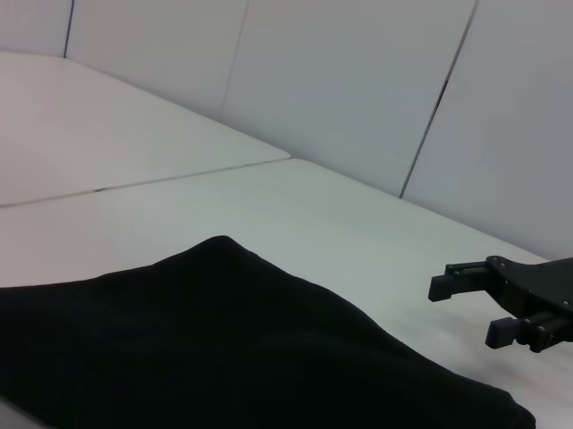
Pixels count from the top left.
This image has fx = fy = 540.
between the point at (464, 319) and the point at (348, 216) which is further from camera
Tell me briefly. Answer: The point at (348, 216) is further.
Would you say the point at (344, 93) or the point at (381, 248) is farther from the camera? Tell me briefly. Answer: The point at (344, 93) is farther.
Hey, which is nearer the camera, the point at (448, 29) or the point at (302, 395)? Tell me briefly. Answer: The point at (302, 395), I think.
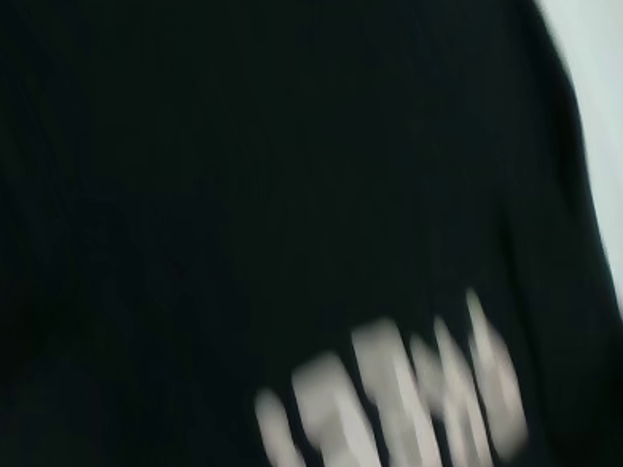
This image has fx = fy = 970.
between the point at (184, 35) and the point at (481, 37) which is further from camera
Tell me briefly. Answer: The point at (481, 37) is further.
Would you say the point at (59, 397) or the point at (105, 75) is farther from the camera? Tell me briefly. Answer: The point at (105, 75) is farther.
Hey, which is nearer the camera, the point at (11, 278) or the point at (418, 233)? Tell me briefly. Answer: The point at (11, 278), I think.
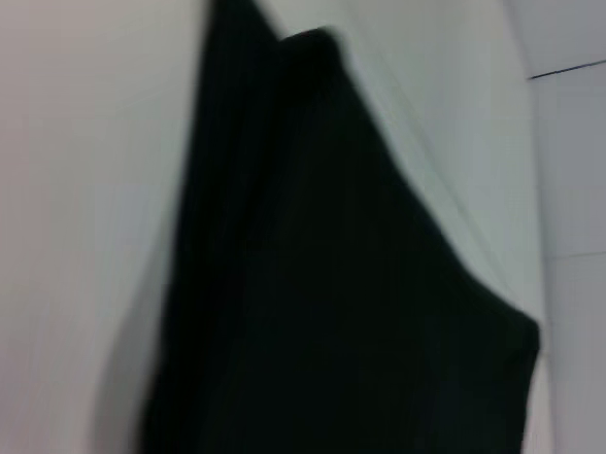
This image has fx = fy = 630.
Would you say the point at (532, 183) or the point at (20, 194) is farther from the camera? Tell me briefly. Answer: The point at (532, 183) is farther.
